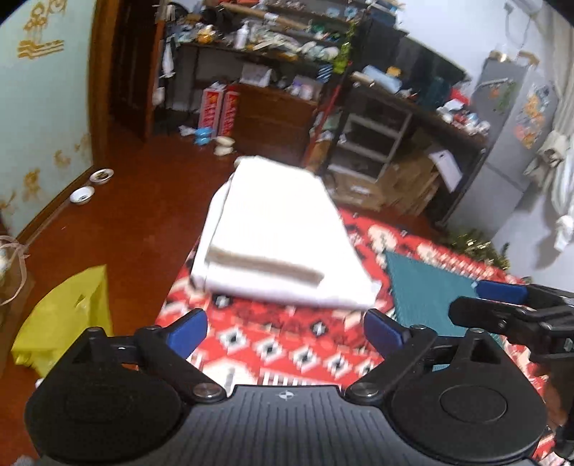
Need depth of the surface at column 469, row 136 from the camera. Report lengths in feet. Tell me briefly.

The surface at column 469, row 136 is at a depth of 4.2 ft.

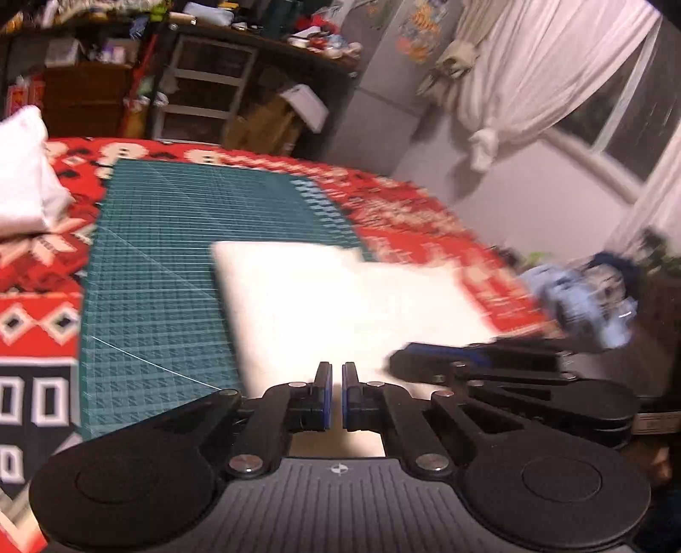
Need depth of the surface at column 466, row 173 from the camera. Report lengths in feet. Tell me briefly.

The surface at column 466, row 173 is at a depth of 5.0 ft.

